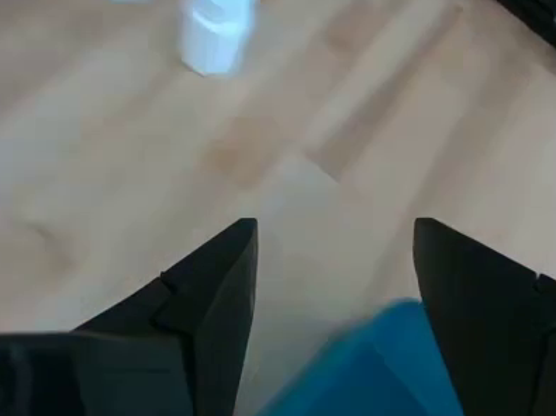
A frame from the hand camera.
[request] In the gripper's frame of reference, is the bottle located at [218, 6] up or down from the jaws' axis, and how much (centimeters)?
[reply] Go 4.9 cm up.
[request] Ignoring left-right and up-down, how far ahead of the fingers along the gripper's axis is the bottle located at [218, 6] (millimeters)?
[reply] Roughly 177 mm.
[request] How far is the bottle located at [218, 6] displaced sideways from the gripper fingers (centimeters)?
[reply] Approximately 5.7 cm left.
